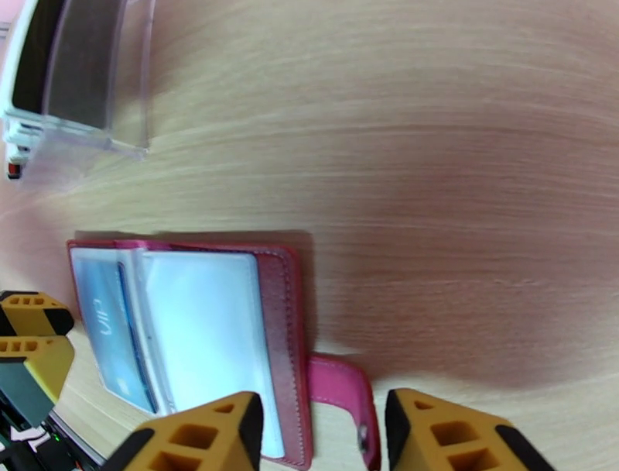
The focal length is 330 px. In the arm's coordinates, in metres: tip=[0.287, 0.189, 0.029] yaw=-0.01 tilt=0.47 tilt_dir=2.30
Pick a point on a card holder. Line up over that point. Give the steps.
Card holder: at (304, 378)
Where the gripper would land: (345, 371)
Error right in the picture ~ -0.015 m
Error up in the picture ~ -0.005 m
Picture right, in the arm's axes = (cos(yaw), sin(yaw)) = (cos(-0.01), sin(-0.01)) = (1.000, -0.010)
Picture up, in the arm's axes = (-sin(yaw), cos(yaw)) = (0.010, 1.000)
Move = error right * picture right + error up * picture up = -0.015 * (1.000, -0.010) + (-0.005) * (0.010, 1.000) = (-0.015, -0.005) m
Target = tip + move = (0.287, 0.189) + (-0.015, -0.005) = (0.272, 0.184) m
Distance to move = sqrt((-0.015)**2 + (-0.005)**2) = 0.016 m
Already lined up (within 0.02 m)? 0.016 < 0.02, so yes
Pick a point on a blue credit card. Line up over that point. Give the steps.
Blue credit card: at (100, 278)
Where the gripper would land: (345, 371)
Error right in the picture ~ -0.125 m
Error up in the picture ~ 0.026 m
Picture right, in the arm's axes = (cos(yaw), sin(yaw)) = (cos(-0.01), sin(-0.01)) = (1.000, -0.010)
Picture up, in the arm's axes = (-sin(yaw), cos(yaw)) = (0.010, 1.000)
Move = error right * picture right + error up * picture up = -0.125 * (1.000, -0.010) + 0.026 * (0.010, 1.000) = (-0.125, 0.027) m
Target = tip + move = (0.287, 0.189) + (-0.125, 0.027) = (0.162, 0.216) m
Distance to move = sqrt((-0.125)**2 + 0.027**2) = 0.128 m
Already lined up (within 0.02 m)? 0.128 >= 0.02, so no
